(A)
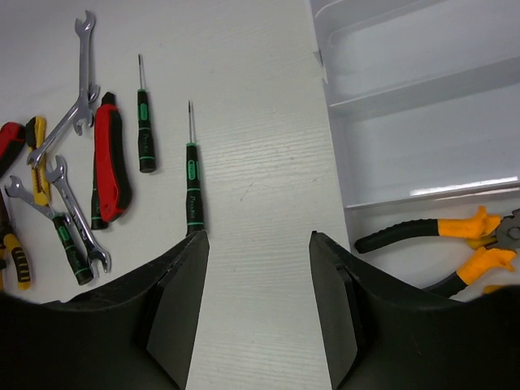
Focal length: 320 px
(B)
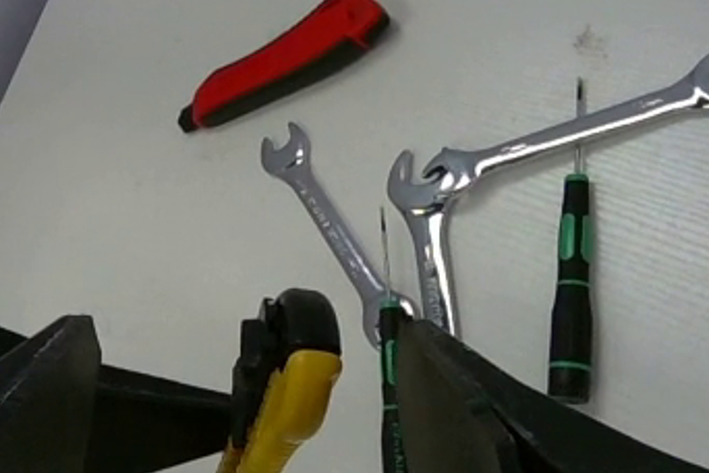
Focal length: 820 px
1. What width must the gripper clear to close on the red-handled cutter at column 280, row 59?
Roughly 0.033 m.
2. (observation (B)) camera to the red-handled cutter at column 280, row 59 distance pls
0.470 m or so.
